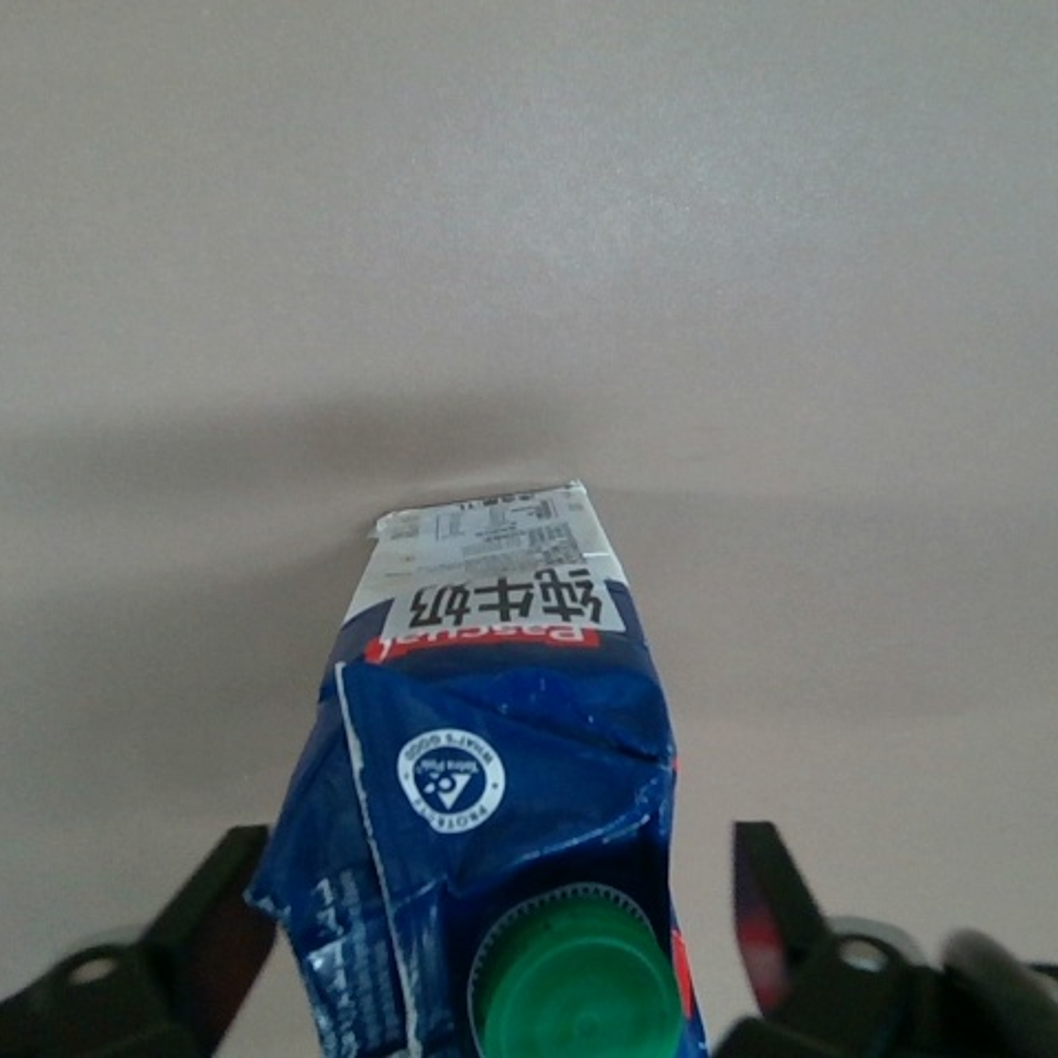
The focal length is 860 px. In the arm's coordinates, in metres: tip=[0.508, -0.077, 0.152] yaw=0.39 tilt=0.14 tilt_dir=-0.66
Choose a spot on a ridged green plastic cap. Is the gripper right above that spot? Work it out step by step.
Ridged green plastic cap: pixel (576, 990)
Going straight down, the gripper lands at: (502, 842)
Error right in the image ≈ 0.011 m
Error up in the image ≈ 0.003 m
Image right, in the arm's axes = (cos(yaw), sin(yaw)) = (cos(0.39), sin(0.39)) = (0.925, 0.380)
Image up, in the arm's axes = (-sin(yaw), cos(yaw)) = (-0.380, 0.925)
Move = error right * image right + error up * image up = 0.011 * (0.925, 0.380) + 0.003 * (-0.380, 0.925) = (0.009, 0.007) m
New position = tip + move = (0.508, -0.077) + (0.009, 0.007) = (0.517, -0.070) m
Distance to move = sqrt(0.009^2 + 0.007^2) = 0.011 m
Lined up (within 0.02 m)? 0.011 < 0.02, so yes
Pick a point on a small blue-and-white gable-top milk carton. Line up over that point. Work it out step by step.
Small blue-and-white gable-top milk carton: pixel (497, 752)
Going straight down, the gripper lands at: (502, 842)
Error right in the image ≈ 0.001 m
Error up in the image ≈ 0.028 m
Image right, in the arm's axes = (cos(yaw), sin(yaw)) = (cos(0.39), sin(0.39)) = (0.925, 0.380)
Image up, in the arm's axes = (-sin(yaw), cos(yaw)) = (-0.380, 0.925)
Move = error right * image right + error up * image up = 0.001 * (0.925, 0.380) + 0.028 * (-0.380, 0.925) = (-0.010, 0.026) m
New position = tip + move = (0.508, -0.077) + (-0.010, 0.026) = (0.498, -0.051) m
Distance to move = sqrt((-0.010)^2 + 0.026^2) = 0.028 m
Lined up before moving (within 0.02 m)? 0.028 >= 0.02, so no
